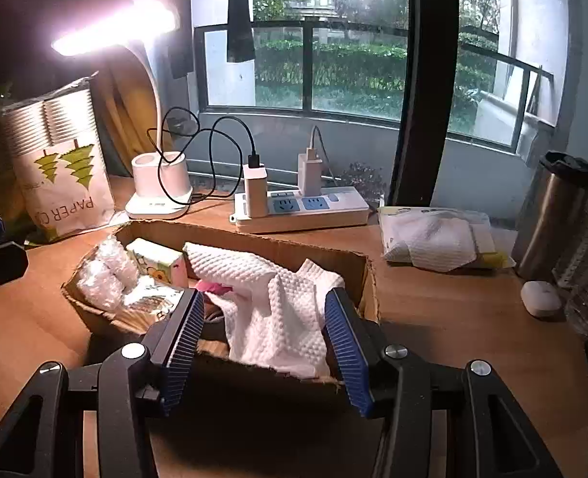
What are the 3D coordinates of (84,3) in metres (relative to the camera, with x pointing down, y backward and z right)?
(-0.359, -0.256, -0.314)

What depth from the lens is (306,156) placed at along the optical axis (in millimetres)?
414

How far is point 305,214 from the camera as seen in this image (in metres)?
0.399

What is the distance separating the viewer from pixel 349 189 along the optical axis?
460 mm

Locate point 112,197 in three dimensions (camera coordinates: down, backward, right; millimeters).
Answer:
(-60, -392, -279)

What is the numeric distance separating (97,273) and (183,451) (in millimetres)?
170

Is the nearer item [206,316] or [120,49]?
[206,316]

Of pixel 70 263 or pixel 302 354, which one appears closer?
pixel 302 354

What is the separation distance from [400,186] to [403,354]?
1.517 ft

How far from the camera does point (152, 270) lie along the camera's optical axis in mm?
278

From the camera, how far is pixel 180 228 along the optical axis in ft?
0.960

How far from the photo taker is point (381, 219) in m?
0.412

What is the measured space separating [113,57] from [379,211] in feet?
1.592

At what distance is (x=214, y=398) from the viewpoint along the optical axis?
0.213 m

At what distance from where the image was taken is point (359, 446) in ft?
0.605

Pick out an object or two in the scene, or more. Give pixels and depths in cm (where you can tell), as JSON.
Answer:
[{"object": "power strip", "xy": [302, 210], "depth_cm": 40.6}, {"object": "steel flask", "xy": [553, 214]}]

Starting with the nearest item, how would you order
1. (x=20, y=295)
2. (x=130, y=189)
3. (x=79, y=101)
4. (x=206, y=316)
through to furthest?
(x=206, y=316) → (x=20, y=295) → (x=79, y=101) → (x=130, y=189)

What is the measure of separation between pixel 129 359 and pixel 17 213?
47.3cm
